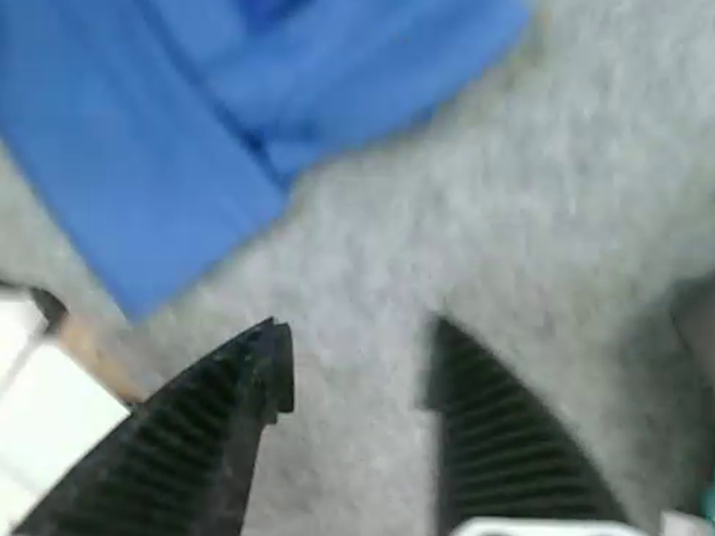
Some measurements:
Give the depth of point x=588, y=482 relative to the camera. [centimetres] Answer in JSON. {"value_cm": 8.9}
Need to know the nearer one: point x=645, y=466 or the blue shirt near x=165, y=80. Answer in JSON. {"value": "blue shirt near x=165, y=80"}
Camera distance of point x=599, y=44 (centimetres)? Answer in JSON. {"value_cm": 18.0}
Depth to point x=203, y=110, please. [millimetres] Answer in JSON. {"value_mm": 180}
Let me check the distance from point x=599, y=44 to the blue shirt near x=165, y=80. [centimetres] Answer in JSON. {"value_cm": 11.7}
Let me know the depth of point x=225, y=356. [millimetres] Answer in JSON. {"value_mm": 119}
